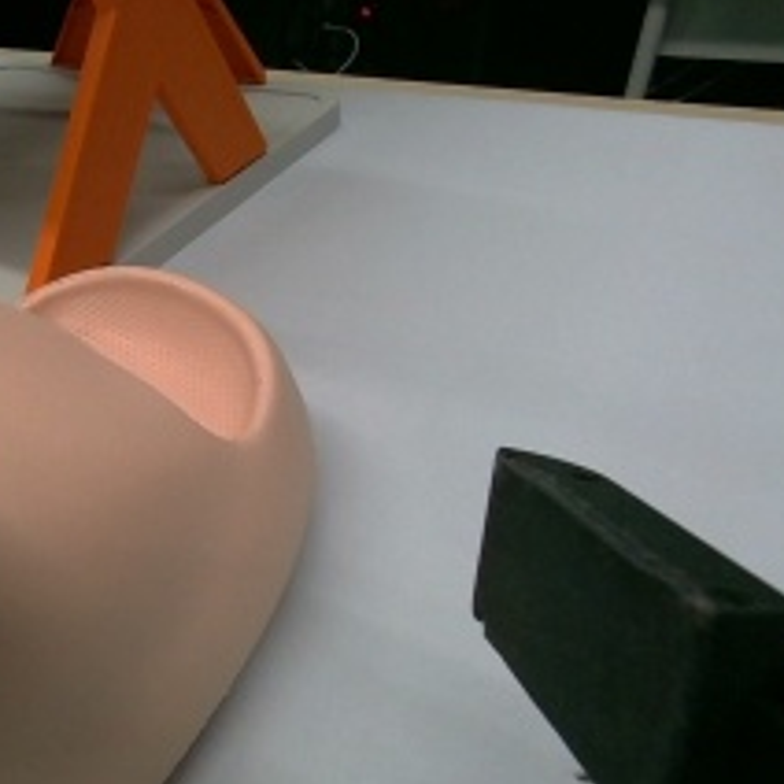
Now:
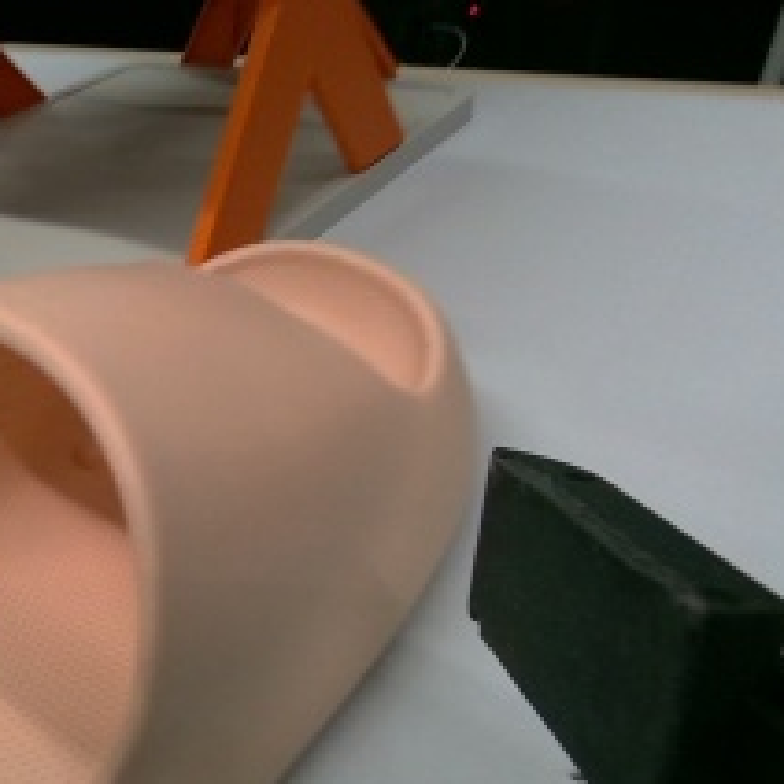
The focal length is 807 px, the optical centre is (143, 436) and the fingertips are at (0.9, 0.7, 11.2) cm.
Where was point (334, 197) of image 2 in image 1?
[194, 210]
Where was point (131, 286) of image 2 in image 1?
out of view
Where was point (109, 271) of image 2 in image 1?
out of view
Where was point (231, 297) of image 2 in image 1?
[39, 341]
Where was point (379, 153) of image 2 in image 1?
[240, 164]
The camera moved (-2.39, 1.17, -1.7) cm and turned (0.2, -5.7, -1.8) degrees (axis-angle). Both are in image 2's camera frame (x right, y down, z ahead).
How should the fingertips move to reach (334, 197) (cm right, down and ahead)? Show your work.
Match in image 1: (194, 210)
Lens distortion: small
Corrected for the turn = (194, 210) rotated by (-0.2, 5.7, 1.8) degrees = (282, 213)
Parallax in x = 282 - 334 = -52 px
Pixels from centre = 282 - 143 = 139 px
Depth = (focal length · move right - pixels from centre · move ahead) / parallax = (807 · (-2.39) - 139 · (-1.7)) / (-52) = (-1928.73 - (-236.3)) / (-52) = -1692.43 / (-52) = 32.5 cm
Right of the camera = (x - centre x) · depth / focal length = (334 - 143) · 32.5 / 807 = 7.7 cm
Down from the camera = (y - centre y) · depth / focal length = (197 - 436) · 32.5 / 807 = -9.6 cm
Offset = (right, down, depth) - fingertips = (7.7, -9.6, 32.5) - (0.9, 0.7, 11.2) = (6.8, -10.3, 21.3) cm
Between the fingers? no
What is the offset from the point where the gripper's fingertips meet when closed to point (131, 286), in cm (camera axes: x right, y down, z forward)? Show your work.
Match in image 1: out of view, so can't triangulate
Estimated depth ≈ 15.7 cm
Right of the camera = (x - centre x) · depth / focal length = (131 - 143) · 15.7 / 807 = -0.2 cm
Down from the camera = (y - centre y) · depth / focal length = (286 - 436) · 15.7 / 807 = -2.9 cm
Offset = (right, down, depth) - fingertips = (-0.2, -2.9, 15.7) - (0.9, 0.7, 11.2) = (-1.1, -3.6, 4.5) cm
Between the fingers? no
